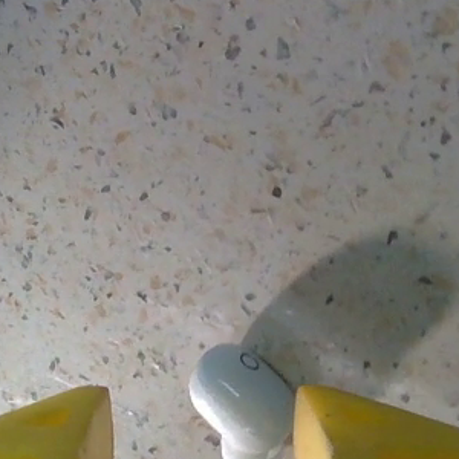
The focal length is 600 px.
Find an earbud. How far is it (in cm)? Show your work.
Position in the image: (237, 390)
Edges: (212, 427), (288, 387)
Span in the image = sqrt((288 - 212)^2 + (427 - 387)^2) = 86 px
Real span ≈ 1.6 cm
Distance from the camera = focal length * real span / span in the image = 600 * 1.6 / 86 = 11.2 cm
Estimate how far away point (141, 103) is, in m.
0.123
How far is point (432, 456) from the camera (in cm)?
7.0
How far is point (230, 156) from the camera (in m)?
0.115
